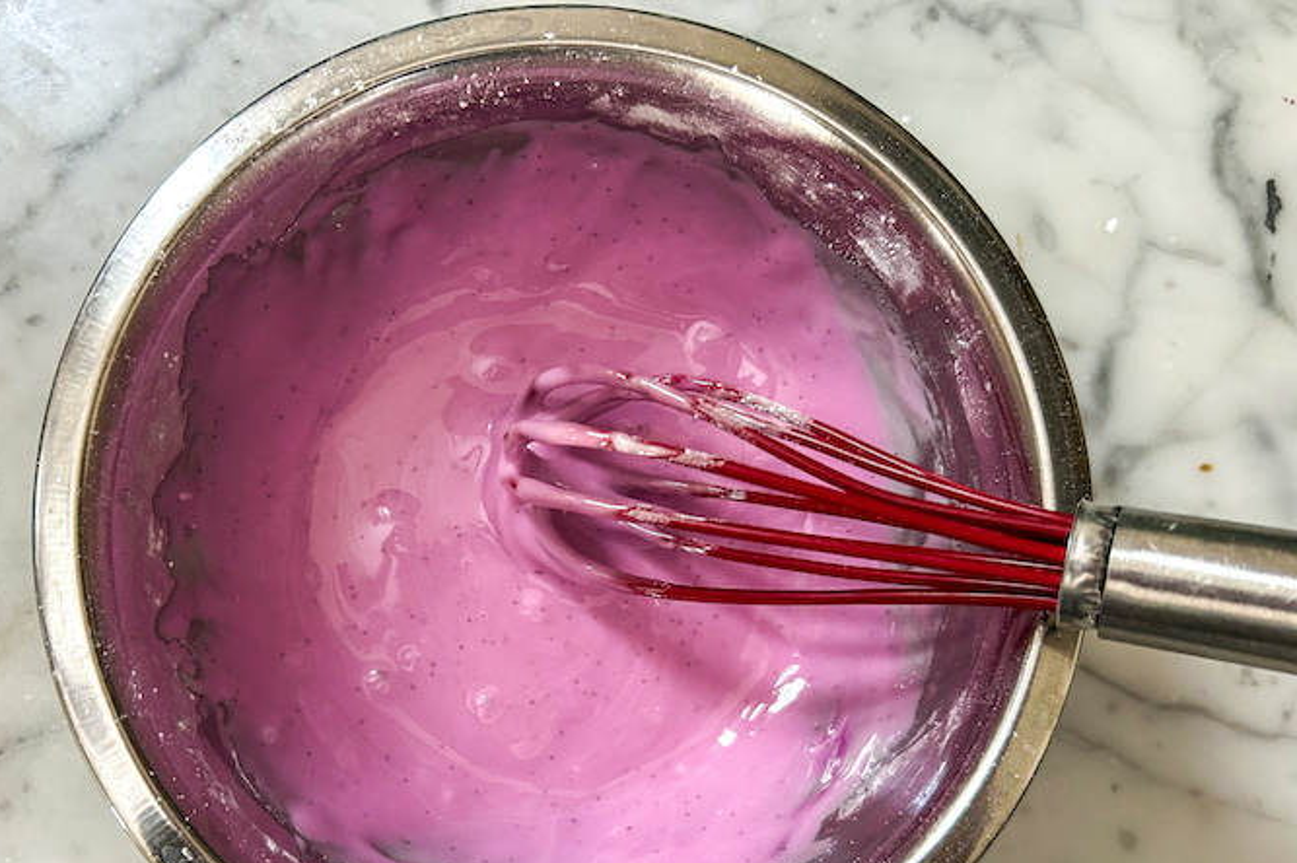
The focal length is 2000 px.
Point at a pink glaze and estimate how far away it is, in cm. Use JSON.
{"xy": [438, 574], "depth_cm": 46.6}
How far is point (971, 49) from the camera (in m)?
0.472
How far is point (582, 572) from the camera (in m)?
0.463
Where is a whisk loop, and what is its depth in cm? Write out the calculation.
Pixel: (780, 475)
Edges: (508, 436), (1060, 572)
Size in pixels = sqrt((1060 - 508)^2 + (572 - 436)^2) = 569 px
True size ≈ 12.4 cm
Distance = focal length * true size / size in pixels = 2000 * 12.4 / 569 = 43.6 cm
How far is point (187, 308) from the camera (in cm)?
41.8
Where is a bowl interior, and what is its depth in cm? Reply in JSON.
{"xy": [949, 430], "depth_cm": 43.0}
